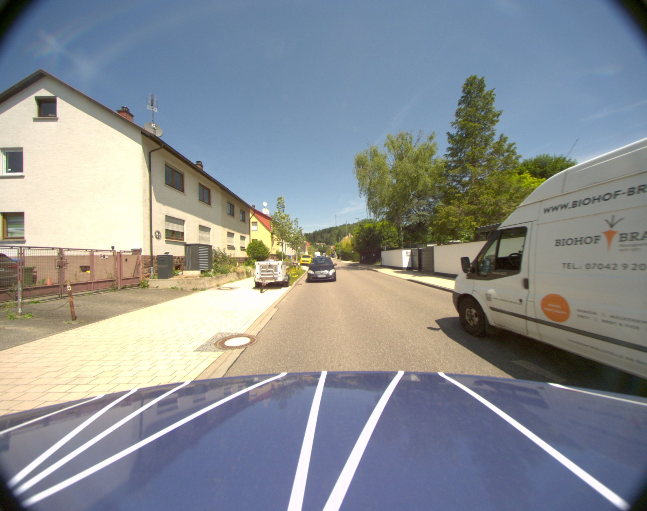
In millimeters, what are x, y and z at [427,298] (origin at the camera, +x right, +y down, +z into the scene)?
(3736, 1480, 8250)

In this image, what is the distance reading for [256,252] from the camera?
2376cm

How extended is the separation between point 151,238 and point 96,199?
2748 mm

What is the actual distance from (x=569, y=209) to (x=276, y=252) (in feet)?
119

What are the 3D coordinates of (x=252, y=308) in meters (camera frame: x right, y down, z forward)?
(-2.37, 1.66, 7.44)

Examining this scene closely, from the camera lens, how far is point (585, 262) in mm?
2340

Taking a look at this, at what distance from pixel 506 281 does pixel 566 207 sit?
119cm

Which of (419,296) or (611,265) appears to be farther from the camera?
(419,296)

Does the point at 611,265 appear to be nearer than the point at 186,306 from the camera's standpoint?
Yes

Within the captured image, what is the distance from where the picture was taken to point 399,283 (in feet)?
40.8

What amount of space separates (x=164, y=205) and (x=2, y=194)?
21.2 ft

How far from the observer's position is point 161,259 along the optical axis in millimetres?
10484

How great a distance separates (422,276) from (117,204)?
1698cm

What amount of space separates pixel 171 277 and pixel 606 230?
1334 cm

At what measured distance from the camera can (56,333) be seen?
16.5ft

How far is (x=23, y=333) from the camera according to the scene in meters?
4.93

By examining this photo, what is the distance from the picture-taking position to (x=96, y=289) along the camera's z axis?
8429mm

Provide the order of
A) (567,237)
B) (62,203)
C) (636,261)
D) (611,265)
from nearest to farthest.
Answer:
(636,261)
(611,265)
(567,237)
(62,203)

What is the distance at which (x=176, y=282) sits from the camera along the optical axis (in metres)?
10.5

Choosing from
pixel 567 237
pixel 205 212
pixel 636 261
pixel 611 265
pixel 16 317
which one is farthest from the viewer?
pixel 205 212

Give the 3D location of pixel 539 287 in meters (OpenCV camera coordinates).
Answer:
(2.59, 0.36, 2.74)

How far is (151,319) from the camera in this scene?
20.4ft
